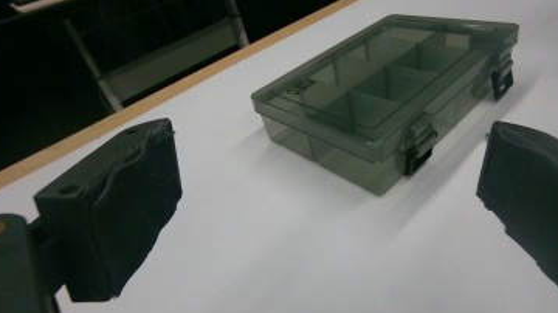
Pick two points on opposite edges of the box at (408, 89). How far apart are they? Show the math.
Real size ≈ 21.1 cm
Endpoints: (299, 154), (516, 27)
Apparent size = √((516 − 299)² + (154 − 27)²) = 251 px
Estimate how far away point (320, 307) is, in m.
0.17
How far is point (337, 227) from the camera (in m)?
0.21
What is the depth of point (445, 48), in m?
0.29
